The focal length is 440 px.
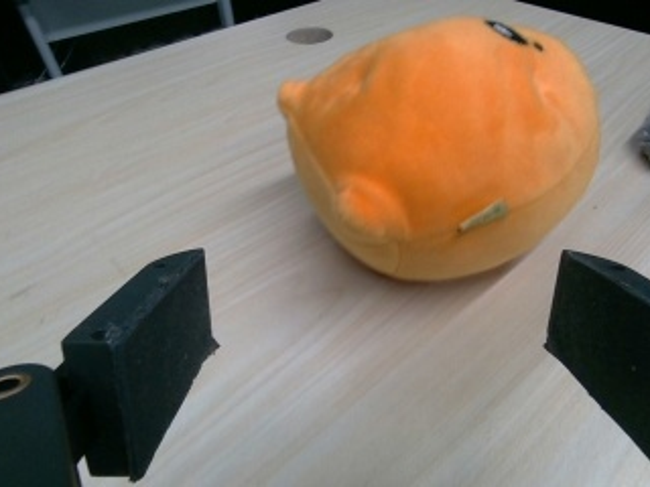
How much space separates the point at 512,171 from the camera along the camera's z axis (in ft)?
0.54

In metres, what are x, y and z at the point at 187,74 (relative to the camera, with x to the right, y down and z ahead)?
(-0.126, -0.157, 0.411)

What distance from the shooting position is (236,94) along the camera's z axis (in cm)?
37.9

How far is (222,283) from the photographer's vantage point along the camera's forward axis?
229 mm

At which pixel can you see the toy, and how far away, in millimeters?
(443, 143), 158 millimeters

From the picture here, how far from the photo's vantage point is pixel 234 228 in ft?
0.85

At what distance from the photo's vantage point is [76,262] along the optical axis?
246 millimetres

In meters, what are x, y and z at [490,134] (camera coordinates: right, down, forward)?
(0.060, -0.040, 0.158)

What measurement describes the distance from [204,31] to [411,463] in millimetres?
2201

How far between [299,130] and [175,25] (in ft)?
6.87

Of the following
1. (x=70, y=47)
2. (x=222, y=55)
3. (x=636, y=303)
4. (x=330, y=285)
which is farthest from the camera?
(x=70, y=47)

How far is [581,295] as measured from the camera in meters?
0.09

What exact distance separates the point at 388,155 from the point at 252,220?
122 mm

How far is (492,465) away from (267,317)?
11.4cm

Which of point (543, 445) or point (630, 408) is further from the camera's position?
point (543, 445)

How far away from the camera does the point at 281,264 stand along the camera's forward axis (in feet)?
0.78

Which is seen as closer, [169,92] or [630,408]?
[630,408]

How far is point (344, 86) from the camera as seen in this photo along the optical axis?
174 mm
